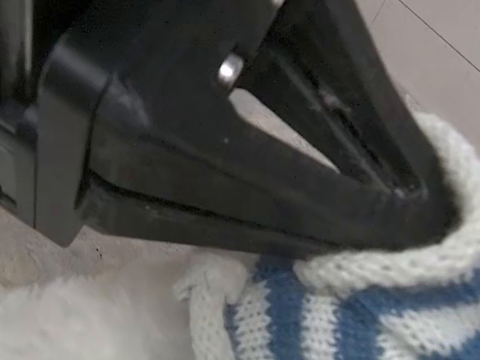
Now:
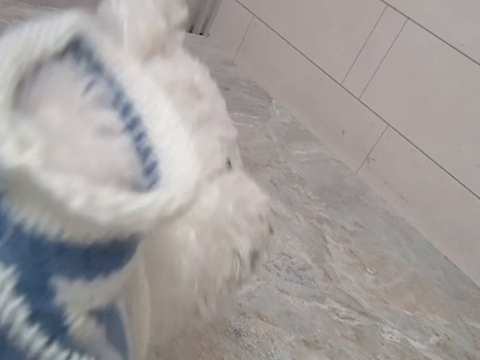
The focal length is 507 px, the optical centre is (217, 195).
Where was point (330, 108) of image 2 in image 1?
[475, 108]
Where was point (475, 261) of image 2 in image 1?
out of view
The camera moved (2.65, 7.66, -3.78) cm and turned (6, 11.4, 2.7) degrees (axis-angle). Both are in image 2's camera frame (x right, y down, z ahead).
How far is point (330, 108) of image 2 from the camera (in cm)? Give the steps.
Same point in image 1: (475, 108)
Lens distortion: small, but non-square pixels can throw off triangulation
Depth ~ 77.5 cm
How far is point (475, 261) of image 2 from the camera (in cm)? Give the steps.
Same point in image 1: out of view, so can't triangulate
Depth ~ 64.2 cm
